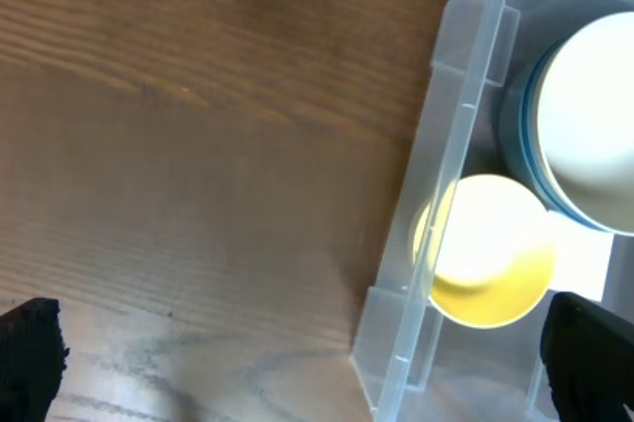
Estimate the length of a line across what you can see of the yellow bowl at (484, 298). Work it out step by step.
True size ≈ 12.1 cm
Opposite edges: (488, 327), (500, 177)
Size in pixels = √((500 − 488)² + (327 − 177)²) = 150 px
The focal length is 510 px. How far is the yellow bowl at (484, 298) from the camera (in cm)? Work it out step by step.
Distance = focal length × true size ÷ size in pixels = 510 × 12.1 ÷ 150 = 41.1 cm
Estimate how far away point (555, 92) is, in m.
0.41
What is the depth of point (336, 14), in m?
0.45
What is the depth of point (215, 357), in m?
0.42
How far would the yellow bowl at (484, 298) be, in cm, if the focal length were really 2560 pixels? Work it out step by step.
Distance = focal length × true size ÷ size in pixels = 2560 × 12.1 ÷ 150 = 206.5 cm
